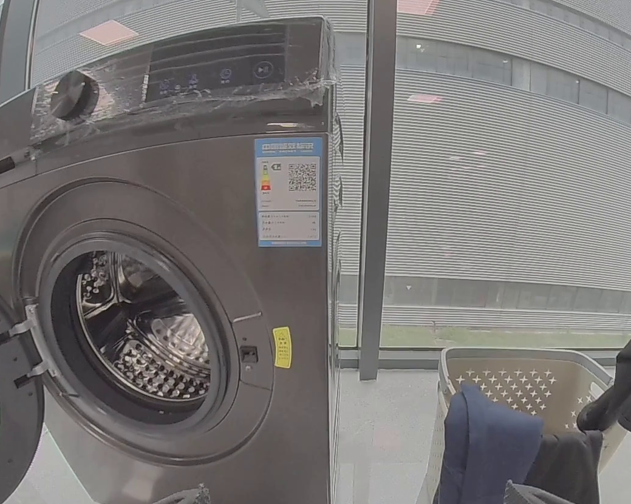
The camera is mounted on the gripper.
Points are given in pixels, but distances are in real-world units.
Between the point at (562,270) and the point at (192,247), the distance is 133.5 cm.
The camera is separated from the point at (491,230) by 106.2 cm.
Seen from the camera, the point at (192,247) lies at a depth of 35.5 cm.
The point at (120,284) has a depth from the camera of 71.2 cm.
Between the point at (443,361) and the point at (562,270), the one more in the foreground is the point at (443,361).
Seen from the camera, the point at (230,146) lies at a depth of 31.8 cm.
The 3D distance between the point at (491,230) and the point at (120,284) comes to 117.0 cm.
